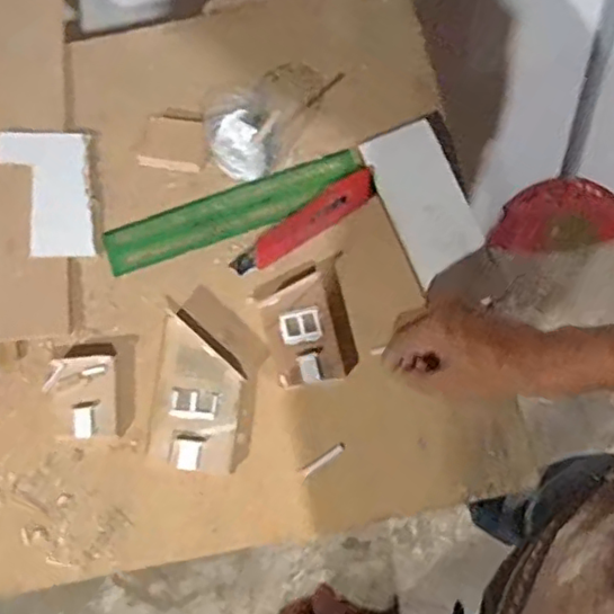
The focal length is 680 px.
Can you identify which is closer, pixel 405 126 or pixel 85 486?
pixel 85 486

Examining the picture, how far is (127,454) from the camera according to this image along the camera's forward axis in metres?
0.605

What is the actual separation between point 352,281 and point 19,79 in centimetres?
39.0

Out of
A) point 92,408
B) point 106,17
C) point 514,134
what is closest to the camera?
point 92,408

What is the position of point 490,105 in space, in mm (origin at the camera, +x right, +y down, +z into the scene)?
(350, -385, 1323)

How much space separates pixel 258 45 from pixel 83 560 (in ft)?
1.742

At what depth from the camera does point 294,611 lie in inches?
20.63

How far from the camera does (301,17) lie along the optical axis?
0.727 meters

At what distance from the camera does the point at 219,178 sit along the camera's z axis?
0.672 meters

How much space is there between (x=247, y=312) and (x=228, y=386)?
0.077 m

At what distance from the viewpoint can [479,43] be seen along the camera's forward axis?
4.086 ft

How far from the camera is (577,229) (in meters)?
1.473

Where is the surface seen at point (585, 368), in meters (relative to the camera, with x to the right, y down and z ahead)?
(0.197, 0.044, 0.484)

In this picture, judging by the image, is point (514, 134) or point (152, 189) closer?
point (152, 189)

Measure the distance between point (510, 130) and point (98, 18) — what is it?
78.6 cm

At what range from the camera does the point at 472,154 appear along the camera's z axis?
4.540ft

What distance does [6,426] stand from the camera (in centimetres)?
61.0

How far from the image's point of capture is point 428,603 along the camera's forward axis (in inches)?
51.10

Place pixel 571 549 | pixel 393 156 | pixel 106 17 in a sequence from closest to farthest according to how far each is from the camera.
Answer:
pixel 571 549
pixel 393 156
pixel 106 17

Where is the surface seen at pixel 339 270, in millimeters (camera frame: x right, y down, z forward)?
(31, -34, 648)

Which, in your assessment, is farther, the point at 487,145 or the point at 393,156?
the point at 487,145

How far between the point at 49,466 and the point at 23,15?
1.546ft

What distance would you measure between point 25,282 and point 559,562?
1.672 ft
